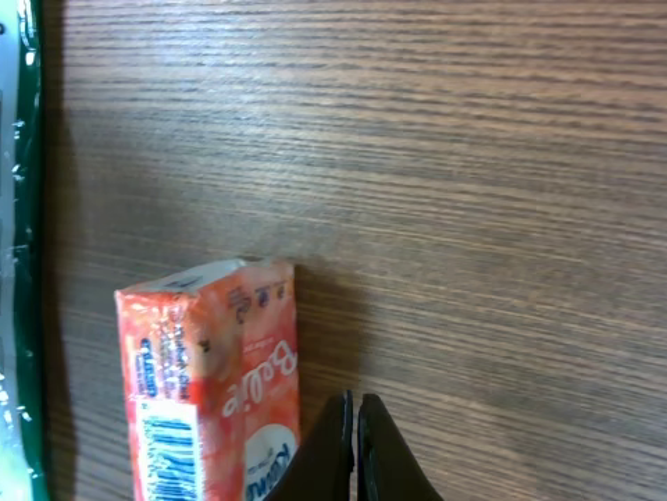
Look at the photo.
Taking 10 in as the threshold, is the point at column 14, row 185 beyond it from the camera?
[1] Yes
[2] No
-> [2]
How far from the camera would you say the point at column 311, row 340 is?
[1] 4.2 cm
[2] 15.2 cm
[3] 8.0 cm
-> [2]
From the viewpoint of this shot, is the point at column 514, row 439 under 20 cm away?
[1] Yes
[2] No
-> [1]
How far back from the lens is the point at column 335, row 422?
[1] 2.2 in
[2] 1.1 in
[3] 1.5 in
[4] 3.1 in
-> [4]
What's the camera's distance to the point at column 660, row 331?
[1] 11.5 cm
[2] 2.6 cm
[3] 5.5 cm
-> [1]
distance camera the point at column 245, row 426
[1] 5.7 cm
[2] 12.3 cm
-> [2]
